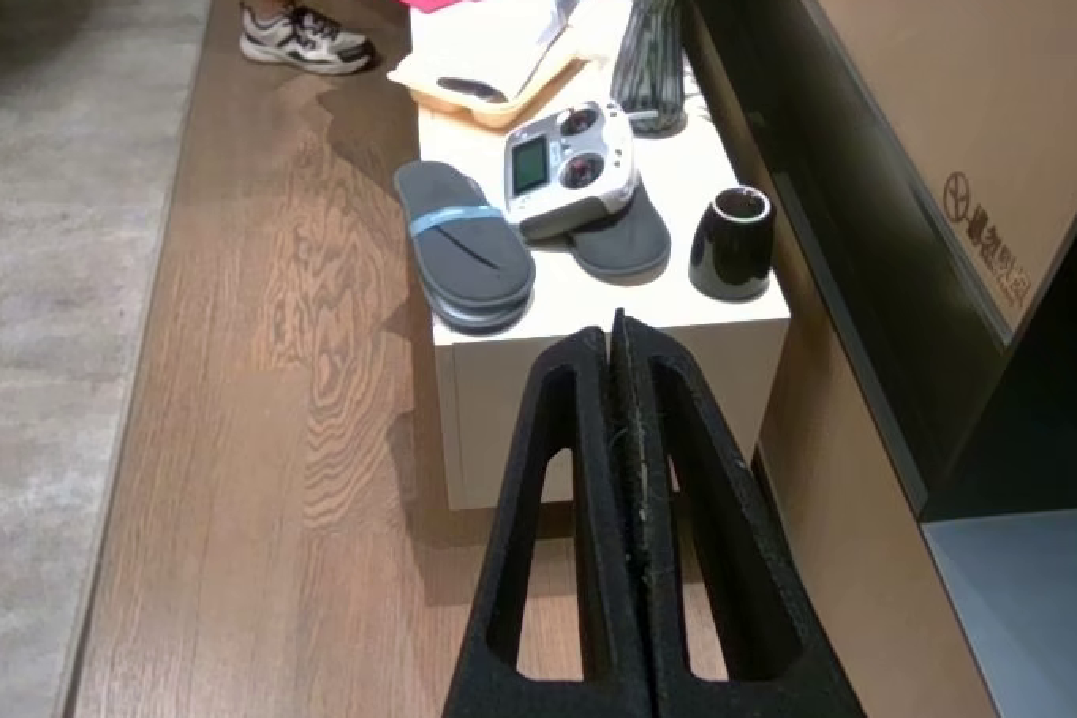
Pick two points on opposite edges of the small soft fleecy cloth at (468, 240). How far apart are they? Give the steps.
Real size ≈ 11.2 cm
Edge pixels: (413, 259), (509, 227)
Size in pixels = √((509 - 413)² + (259 - 227)²) = 101 px
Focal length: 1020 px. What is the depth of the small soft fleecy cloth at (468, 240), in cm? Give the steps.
Depth = focal length · real size / size in pixels = 1020 · 11.2 / 101 = 113.1 cm
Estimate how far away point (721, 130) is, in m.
1.394
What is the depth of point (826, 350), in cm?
111.7
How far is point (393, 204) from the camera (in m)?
1.818
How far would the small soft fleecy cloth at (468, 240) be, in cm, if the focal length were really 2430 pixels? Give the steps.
Depth = focal length · real size / size in pixels = 2430 · 11.2 / 101 = 269.5 cm
